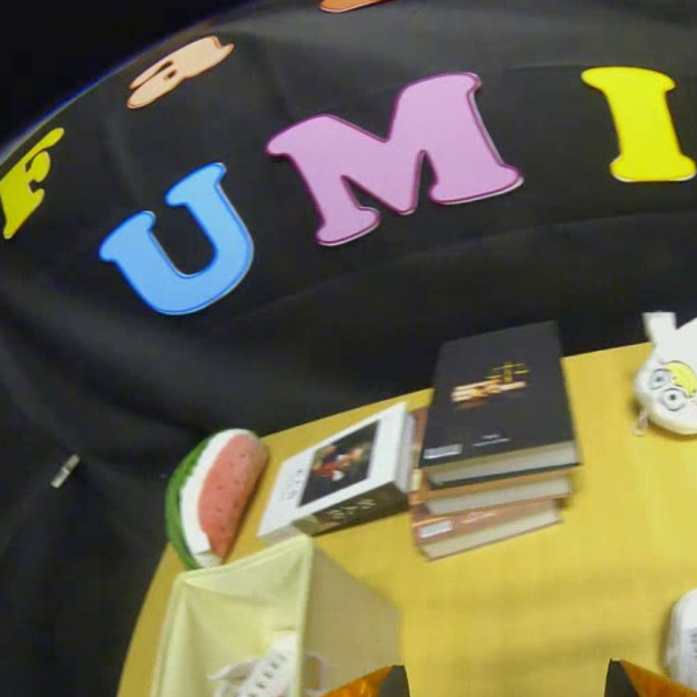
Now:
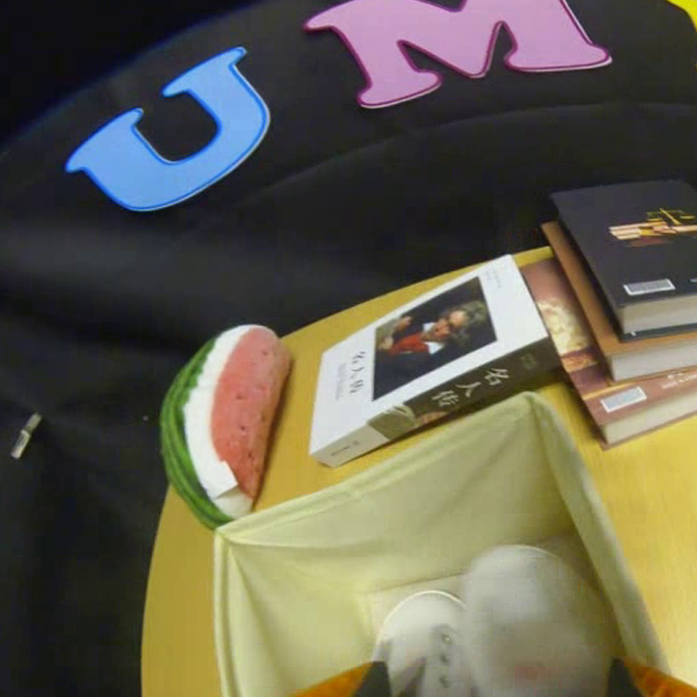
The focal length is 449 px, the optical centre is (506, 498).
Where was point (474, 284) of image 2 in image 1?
[375, 426]
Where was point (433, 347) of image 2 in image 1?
[337, 475]
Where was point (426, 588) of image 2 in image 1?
[289, 634]
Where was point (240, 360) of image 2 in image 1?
[224, 460]
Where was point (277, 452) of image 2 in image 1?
[244, 529]
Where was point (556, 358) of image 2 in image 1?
[402, 494]
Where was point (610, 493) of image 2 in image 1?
[417, 596]
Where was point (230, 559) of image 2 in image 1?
[182, 593]
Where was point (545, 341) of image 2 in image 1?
[391, 483]
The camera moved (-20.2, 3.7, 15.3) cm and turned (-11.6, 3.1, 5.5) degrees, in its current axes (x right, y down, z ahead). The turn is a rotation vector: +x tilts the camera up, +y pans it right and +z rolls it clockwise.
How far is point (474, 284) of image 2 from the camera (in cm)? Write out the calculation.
In image 1: (375, 426)
Lens distortion: too large to triangulate
Depth by eye ≈ 41.6 cm
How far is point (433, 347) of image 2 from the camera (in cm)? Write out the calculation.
In image 1: (337, 475)
Lens distortion: too large to triangulate
Depth by eye ≈ 40.6 cm
